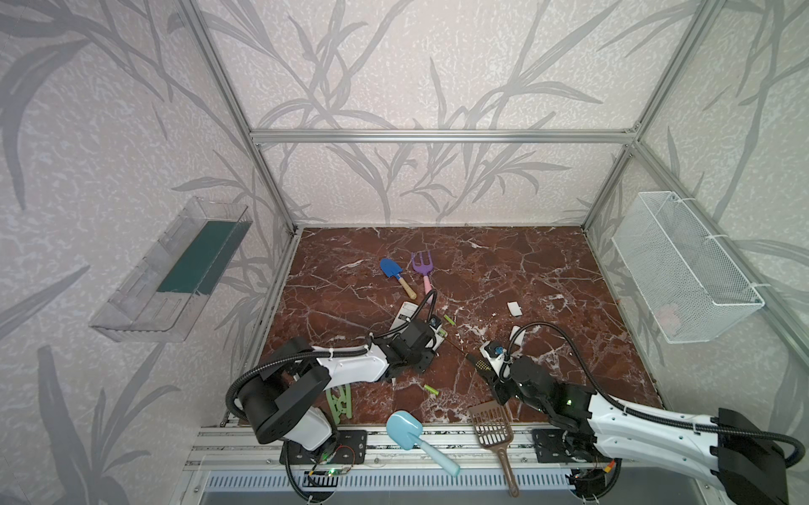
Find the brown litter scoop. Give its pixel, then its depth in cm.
(492, 421), 79.4 cm
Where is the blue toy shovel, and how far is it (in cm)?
(389, 267), 114.0 cm
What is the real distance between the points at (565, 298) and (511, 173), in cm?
47.4
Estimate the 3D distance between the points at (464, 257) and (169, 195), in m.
0.86
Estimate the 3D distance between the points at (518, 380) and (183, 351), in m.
0.77
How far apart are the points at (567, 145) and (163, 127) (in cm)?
110.5
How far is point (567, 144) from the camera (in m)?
1.03
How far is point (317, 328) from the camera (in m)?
0.96
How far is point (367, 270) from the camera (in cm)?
110.9
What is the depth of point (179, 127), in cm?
72.7
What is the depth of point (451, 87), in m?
0.89
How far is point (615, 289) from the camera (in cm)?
111.4
